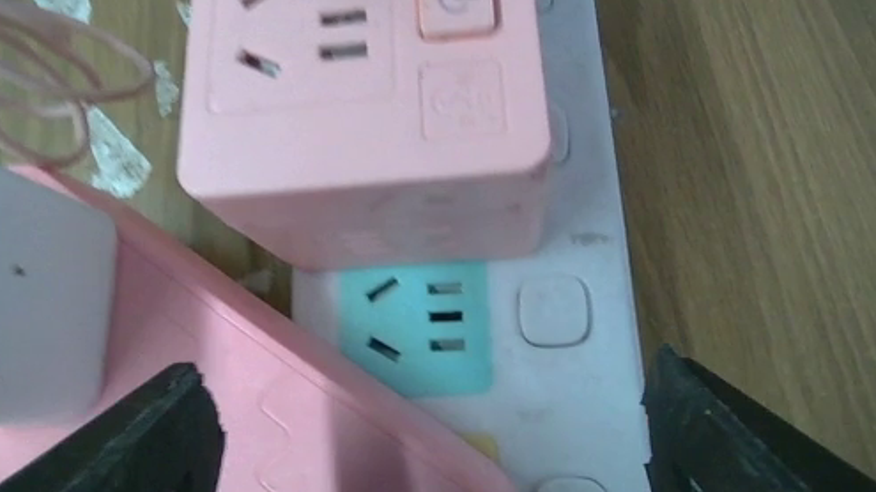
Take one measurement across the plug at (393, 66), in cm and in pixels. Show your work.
Physical size ≈ 5.8 cm
Edge pixels: (185, 81), (540, 56)
Size in the image = √((540 − 185)² + (81 − 56)²) = 356 px
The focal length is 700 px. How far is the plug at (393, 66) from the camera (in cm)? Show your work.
Depth = focal length × physical size / size in the image = 700 × 5.8 / 356 = 11.4 cm
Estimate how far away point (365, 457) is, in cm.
11.8
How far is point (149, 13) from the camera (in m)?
0.225
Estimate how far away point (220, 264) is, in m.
0.194
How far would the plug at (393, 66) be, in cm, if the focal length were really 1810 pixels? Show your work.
Depth = focal length × physical size / size in the image = 1810 × 5.8 / 356 = 29.5 cm
